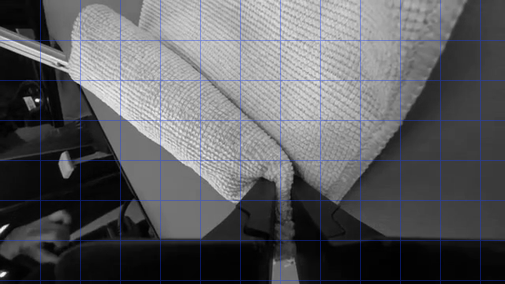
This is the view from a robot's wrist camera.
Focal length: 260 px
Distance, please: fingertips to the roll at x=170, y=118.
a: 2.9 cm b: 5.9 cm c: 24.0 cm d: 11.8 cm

b: 5.9 cm

